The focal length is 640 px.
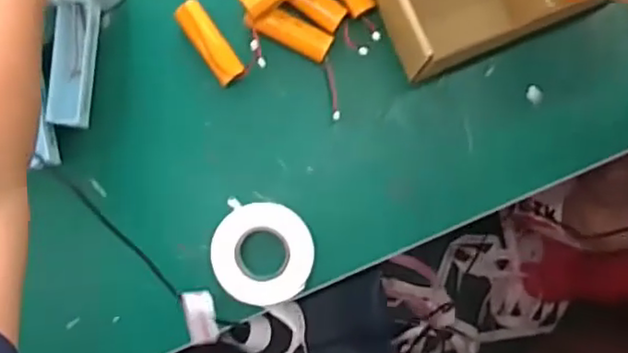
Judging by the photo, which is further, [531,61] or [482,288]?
[482,288]

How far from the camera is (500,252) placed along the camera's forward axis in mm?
1268

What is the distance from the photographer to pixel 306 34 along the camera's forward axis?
1.681ft

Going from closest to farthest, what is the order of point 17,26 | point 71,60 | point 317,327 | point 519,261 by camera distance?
point 17,26
point 71,60
point 317,327
point 519,261

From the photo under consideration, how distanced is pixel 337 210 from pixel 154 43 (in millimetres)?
203

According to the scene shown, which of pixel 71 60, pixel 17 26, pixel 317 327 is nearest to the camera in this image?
pixel 17 26

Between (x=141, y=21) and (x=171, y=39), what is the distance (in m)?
0.029

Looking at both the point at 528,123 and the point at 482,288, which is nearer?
the point at 528,123

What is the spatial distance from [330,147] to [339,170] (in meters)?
0.019

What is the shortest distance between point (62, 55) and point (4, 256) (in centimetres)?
22.4

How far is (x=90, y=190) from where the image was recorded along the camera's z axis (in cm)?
51.5

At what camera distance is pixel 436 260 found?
1.280 m

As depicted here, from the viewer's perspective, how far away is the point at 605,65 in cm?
53.6

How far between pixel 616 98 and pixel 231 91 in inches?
12.20

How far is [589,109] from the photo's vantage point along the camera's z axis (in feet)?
1.759

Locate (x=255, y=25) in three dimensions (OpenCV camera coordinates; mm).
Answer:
(-46, -117, 502)

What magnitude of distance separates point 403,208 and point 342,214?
0.049 meters

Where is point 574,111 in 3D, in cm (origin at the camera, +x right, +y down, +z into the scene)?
(20.9, -5.2, 53.5)

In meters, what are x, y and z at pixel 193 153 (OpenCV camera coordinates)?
(-0.101, -0.019, 0.529)

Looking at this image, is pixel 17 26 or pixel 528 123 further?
pixel 528 123

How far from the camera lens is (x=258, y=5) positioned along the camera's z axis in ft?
1.615

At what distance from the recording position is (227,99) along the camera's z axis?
52.6 centimetres

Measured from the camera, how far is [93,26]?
19.66 inches
